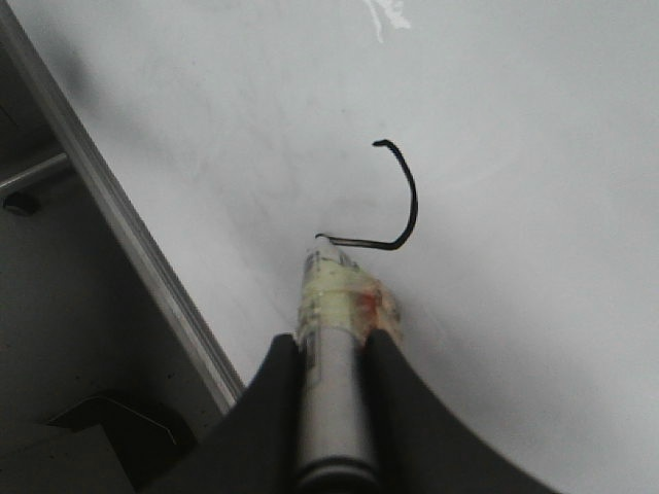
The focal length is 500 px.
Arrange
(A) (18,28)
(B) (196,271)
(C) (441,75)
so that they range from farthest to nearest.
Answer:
1. (A) (18,28)
2. (B) (196,271)
3. (C) (441,75)

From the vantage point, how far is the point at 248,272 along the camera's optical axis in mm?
227

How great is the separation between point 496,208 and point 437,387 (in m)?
0.070

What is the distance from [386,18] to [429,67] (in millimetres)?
24

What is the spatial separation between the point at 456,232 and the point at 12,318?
1262mm

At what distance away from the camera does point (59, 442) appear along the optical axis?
31.83 inches

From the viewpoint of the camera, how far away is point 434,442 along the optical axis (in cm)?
7.2

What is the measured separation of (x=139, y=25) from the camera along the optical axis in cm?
24.7

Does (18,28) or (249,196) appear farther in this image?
(18,28)

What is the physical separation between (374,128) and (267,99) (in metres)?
0.051

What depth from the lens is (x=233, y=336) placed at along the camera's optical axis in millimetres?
236

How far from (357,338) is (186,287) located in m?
0.164

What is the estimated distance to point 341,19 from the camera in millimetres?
186

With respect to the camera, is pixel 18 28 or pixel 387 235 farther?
pixel 18 28

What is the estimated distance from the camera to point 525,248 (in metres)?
0.164

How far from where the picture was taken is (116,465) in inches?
33.19

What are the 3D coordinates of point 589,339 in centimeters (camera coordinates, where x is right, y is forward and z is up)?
(7.9, 15.8, -3.2)

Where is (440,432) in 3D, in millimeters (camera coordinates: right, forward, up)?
(16, 74, -29)

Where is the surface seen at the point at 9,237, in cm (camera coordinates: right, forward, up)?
(-76.9, 120.7, -0.2)

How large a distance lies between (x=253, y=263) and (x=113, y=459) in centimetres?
79.4

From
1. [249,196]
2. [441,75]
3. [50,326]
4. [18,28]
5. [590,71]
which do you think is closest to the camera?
[590,71]

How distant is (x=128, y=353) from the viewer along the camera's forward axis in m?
1.134

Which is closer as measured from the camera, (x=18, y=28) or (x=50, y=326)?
(x=18, y=28)
